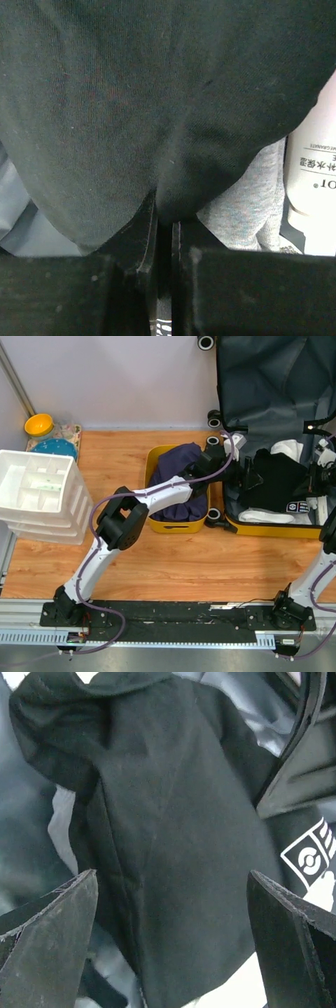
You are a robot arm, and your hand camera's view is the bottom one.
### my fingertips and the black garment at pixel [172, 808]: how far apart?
The gap from the gripper tips to the black garment at pixel [172, 808] is around 6.1 cm.

